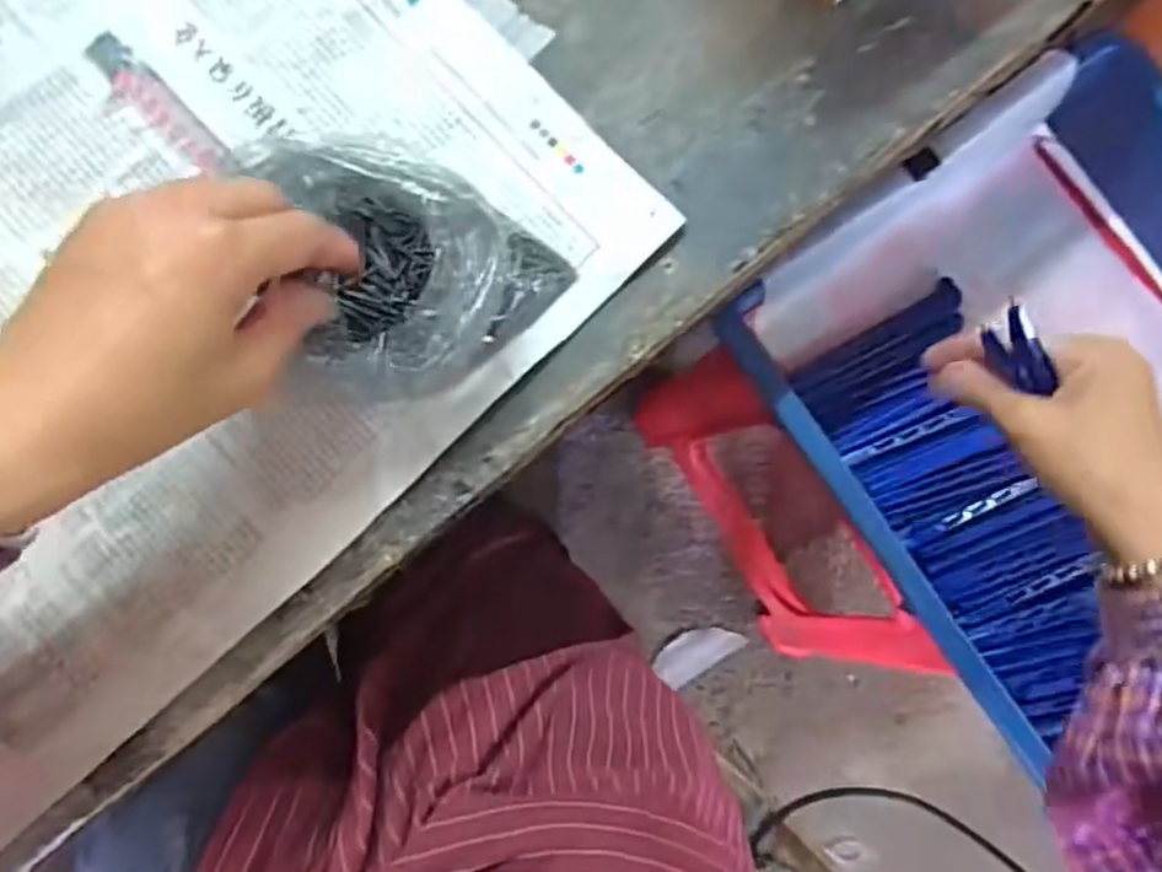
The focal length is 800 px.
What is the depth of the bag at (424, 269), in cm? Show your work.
Edges: (238, 152), (492, 354)
Real span ≈ 13.1 cm
Apparent span = √((492 − 238)² + (354 − 152)²) = 325 px
Depth = focal length × real span / apparent span = 800 × 13.1 / 325 = 32.2 cm
